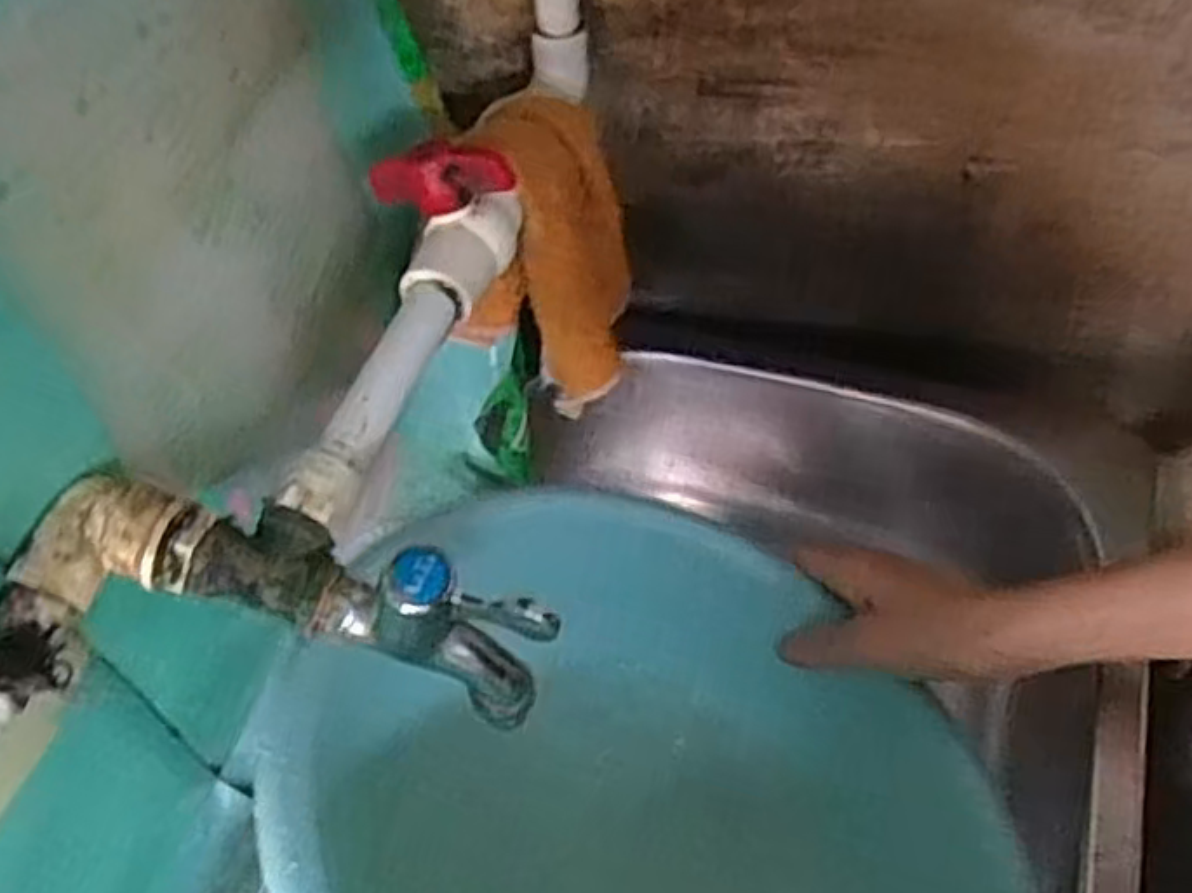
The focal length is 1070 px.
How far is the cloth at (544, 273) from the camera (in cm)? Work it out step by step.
Edges: (564, 98), (558, 405)
Actual span ≈ 14.7 cm
Span in pixels = √((564 − 558)² + (405 − 98)²) = 307 px
Depth = focal length × actual span / span in pixels = 1070 × 14.7 / 307 = 51.2 cm
